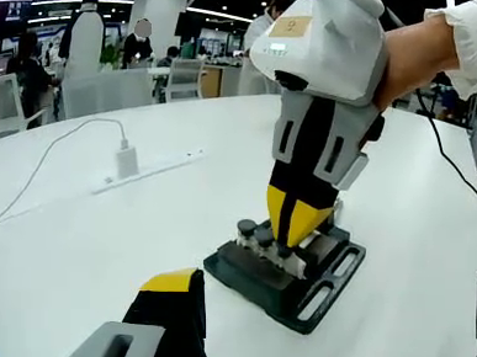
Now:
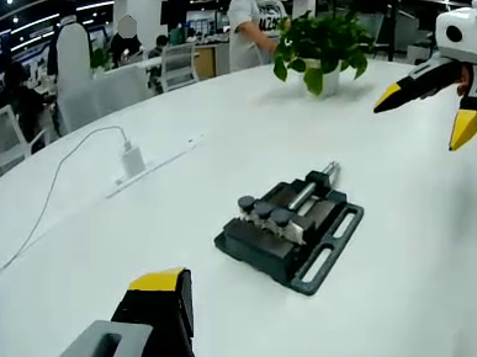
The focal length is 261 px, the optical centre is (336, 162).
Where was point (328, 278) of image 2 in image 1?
[326, 318]
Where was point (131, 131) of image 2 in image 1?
[130, 130]
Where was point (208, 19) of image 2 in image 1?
[220, 40]
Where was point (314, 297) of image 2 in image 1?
[310, 336]
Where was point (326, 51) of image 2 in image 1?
hidden
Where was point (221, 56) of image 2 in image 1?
[227, 79]
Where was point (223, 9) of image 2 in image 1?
[237, 32]
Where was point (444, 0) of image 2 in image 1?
hidden
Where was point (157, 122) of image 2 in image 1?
[157, 129]
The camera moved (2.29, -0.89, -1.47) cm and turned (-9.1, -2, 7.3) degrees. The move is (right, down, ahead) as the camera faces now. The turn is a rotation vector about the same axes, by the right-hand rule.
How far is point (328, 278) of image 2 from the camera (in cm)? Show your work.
In image 1: (326, 318)
Lens distortion: too large to triangulate
Depth ≈ 25.1 cm
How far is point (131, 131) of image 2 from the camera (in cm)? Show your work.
In image 1: (130, 130)
Lens distortion: too large to triangulate
Depth ≈ 56.7 cm
